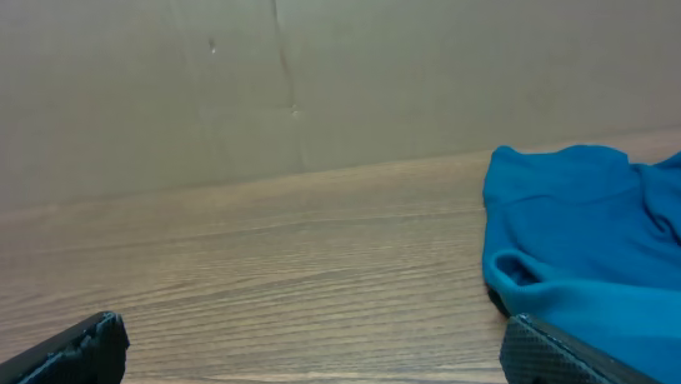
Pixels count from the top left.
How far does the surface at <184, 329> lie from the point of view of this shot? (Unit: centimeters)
37

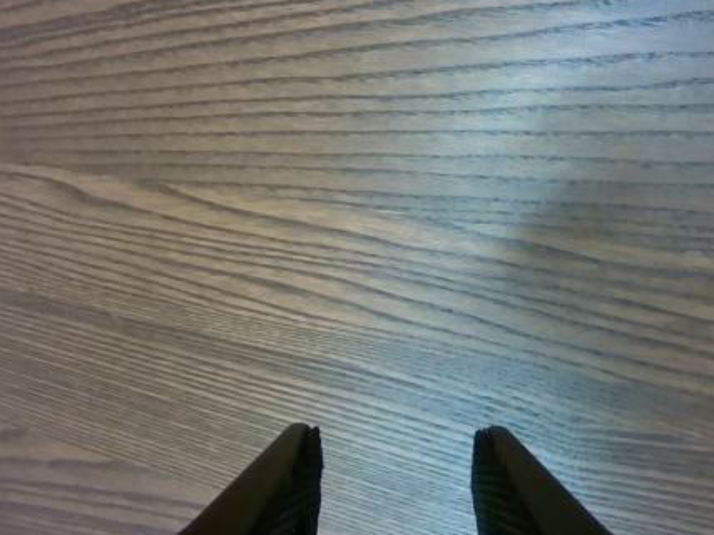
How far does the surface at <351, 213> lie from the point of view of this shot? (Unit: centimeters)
23

